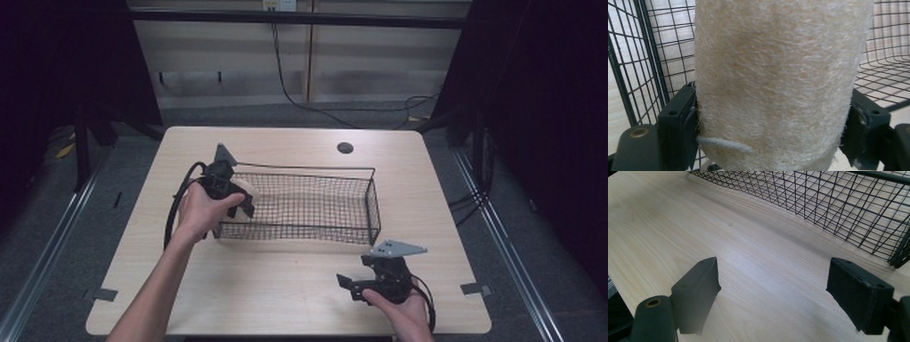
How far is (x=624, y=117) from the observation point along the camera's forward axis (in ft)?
0.487

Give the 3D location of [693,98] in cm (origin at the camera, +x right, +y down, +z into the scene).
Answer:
(-2.8, 0.5, 8.0)

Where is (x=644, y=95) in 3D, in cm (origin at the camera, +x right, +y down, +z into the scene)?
(-9.3, 0.8, 15.1)

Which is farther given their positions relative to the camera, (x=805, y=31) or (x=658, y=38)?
(x=658, y=38)

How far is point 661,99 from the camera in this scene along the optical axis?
155mm

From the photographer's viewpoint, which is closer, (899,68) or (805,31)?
(805,31)

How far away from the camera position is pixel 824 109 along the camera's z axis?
0.062 metres

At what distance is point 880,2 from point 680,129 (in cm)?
25.0

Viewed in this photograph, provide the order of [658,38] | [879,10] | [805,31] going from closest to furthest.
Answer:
1. [805,31]
2. [658,38]
3. [879,10]

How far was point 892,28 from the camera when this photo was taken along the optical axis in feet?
0.767

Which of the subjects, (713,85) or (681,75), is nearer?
(713,85)

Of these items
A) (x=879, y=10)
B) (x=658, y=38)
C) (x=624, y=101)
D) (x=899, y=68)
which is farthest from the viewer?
(x=899, y=68)

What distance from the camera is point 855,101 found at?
0.080 m

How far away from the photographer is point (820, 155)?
6.9 cm

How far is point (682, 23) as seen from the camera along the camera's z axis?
152 mm

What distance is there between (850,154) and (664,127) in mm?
71

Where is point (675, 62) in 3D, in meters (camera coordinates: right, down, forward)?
(-0.070, -0.020, 0.156)

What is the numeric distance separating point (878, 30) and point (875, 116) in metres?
0.198

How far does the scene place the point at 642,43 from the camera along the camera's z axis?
143 millimetres

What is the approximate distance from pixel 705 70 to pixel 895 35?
0.841ft

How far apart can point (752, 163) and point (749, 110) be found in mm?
19

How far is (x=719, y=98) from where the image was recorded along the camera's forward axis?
2.47 inches
